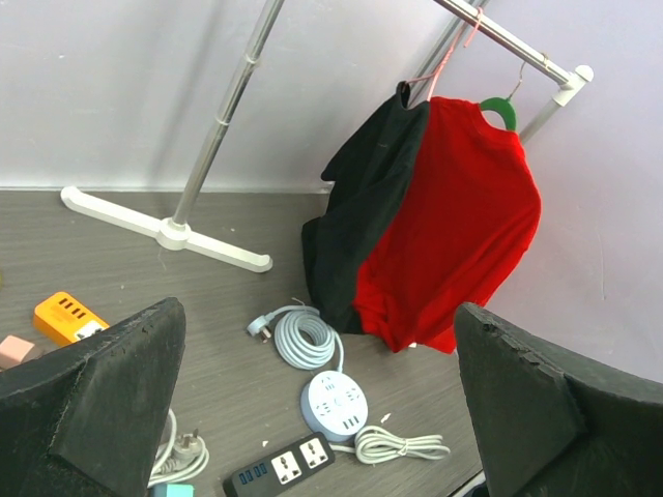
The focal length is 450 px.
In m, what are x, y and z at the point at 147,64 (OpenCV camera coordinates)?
(-0.283, -0.283, 0.682)

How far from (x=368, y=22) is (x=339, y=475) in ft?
2.56

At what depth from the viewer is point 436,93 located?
1019 millimetres

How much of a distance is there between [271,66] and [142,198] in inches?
13.45

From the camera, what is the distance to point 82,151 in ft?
2.40

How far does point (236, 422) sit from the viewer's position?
2.090 ft

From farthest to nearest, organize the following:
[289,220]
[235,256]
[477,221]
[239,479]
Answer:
[289,220] → [235,256] → [477,221] → [239,479]

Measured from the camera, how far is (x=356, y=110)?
1.01 m

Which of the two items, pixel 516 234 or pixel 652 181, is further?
pixel 652 181

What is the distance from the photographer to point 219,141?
26.74 inches

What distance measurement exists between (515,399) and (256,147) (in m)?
0.90

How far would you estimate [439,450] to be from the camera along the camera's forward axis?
0.78 meters

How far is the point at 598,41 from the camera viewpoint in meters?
0.78

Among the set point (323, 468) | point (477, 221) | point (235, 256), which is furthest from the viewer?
point (235, 256)

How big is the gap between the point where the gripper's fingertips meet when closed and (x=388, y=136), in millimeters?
609

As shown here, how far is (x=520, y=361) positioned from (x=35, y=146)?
2.604ft

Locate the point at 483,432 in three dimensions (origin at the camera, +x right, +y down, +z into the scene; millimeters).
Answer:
(40, 49, 119)

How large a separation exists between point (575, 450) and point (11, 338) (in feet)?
2.04

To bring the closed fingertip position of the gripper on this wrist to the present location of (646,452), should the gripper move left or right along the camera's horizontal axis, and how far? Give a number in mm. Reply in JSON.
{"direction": "right", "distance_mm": 47}

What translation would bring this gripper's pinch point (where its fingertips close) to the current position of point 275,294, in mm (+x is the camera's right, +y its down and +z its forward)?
(-101, 67, 685)

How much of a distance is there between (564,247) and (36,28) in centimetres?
90.8

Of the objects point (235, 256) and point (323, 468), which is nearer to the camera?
point (323, 468)

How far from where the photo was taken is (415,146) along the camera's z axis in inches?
22.57

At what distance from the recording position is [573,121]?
815 mm

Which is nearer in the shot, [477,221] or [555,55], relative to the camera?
[477,221]

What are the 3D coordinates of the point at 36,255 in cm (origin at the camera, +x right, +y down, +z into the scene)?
(-43.5, 1.0, 64.9)

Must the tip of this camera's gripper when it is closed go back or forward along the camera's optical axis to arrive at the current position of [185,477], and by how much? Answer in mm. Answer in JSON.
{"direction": "forward", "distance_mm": 407}
